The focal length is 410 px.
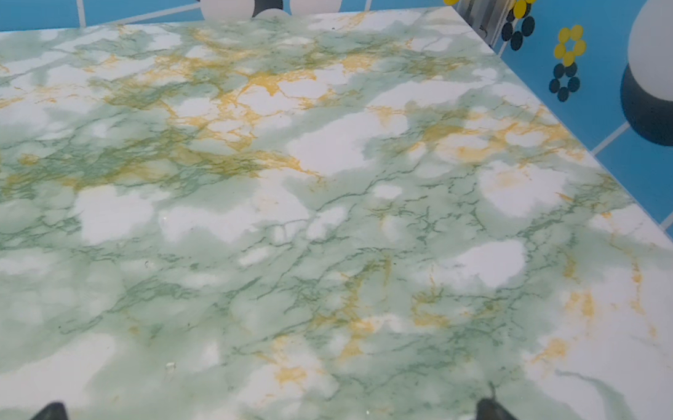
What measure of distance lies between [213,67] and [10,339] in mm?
233

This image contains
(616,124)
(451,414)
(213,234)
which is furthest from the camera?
(616,124)

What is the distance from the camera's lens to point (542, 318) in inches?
8.81

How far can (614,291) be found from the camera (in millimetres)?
243

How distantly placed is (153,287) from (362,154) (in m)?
0.15

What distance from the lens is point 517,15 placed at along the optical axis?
0.47 m

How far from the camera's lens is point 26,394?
15.1 cm

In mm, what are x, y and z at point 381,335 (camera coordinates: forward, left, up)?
(201, -19, -54)

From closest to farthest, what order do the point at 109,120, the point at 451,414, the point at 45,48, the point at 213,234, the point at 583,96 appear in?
the point at 451,414, the point at 213,234, the point at 109,120, the point at 45,48, the point at 583,96

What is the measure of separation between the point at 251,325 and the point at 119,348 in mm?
60

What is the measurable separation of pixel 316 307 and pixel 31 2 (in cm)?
39.8

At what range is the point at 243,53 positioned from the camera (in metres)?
0.34

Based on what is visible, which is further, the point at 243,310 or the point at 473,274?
the point at 473,274

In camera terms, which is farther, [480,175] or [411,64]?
[411,64]

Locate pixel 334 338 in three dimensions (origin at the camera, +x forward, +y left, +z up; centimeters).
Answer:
(19.5, 0.2, -5.5)

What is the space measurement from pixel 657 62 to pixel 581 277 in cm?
20.3

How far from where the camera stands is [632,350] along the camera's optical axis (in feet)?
0.72

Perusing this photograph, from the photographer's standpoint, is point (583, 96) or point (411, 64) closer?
point (411, 64)

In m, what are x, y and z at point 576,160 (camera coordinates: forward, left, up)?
(0.308, -0.154, 0.032)

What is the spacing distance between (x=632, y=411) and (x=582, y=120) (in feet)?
0.91

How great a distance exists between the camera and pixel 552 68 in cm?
43.7

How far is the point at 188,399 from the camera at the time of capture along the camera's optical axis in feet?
0.54

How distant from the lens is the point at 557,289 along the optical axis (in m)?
0.24
